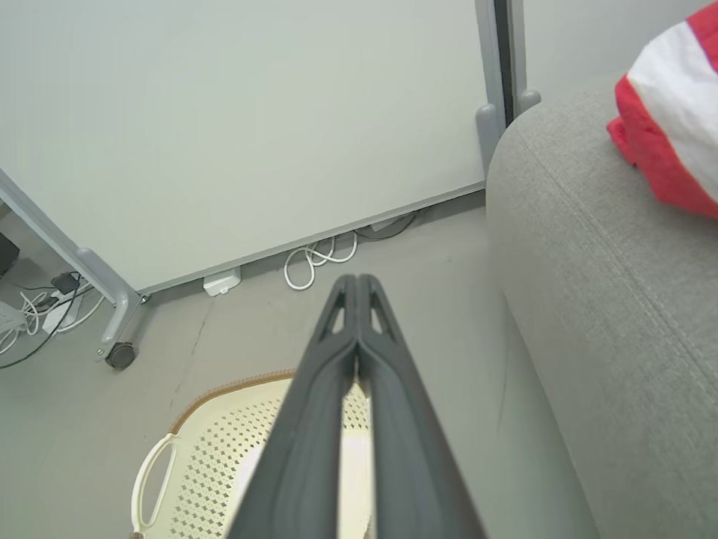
Prompt: Based on this photo, what's the distance between the spot at pixel (239, 402) and the spot at pixel (80, 121) in centimeters?
Response: 59.5

Prompt: From the camera, how far is the spot at pixel (565, 55) in centimeters?
Response: 62.3

Prompt: distance from camera to the spot at pixel (670, 180) in centimeters?
Response: 19.5

Prompt: Give me the depth of the spot at pixel (80, 121). In centimeters, please.
Response: 65.3

Prompt: farther from camera: the spot at pixel (48, 513) or the spot at pixel (239, 402)?
Response: spot at pixel (48, 513)

Prompt: what is distance of the spot at pixel (667, 185) to the camera
In centimeters, please.
Response: 20.0

